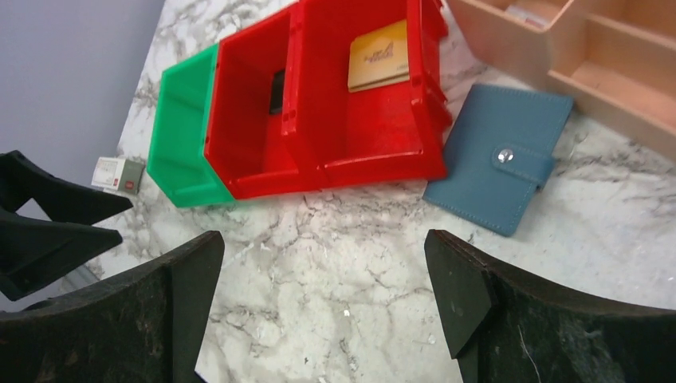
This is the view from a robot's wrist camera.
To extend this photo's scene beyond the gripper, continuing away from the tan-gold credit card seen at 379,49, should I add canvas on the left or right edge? left
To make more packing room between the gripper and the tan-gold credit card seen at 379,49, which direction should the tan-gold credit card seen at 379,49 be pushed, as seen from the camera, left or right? right
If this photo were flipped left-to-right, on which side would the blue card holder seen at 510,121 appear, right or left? left
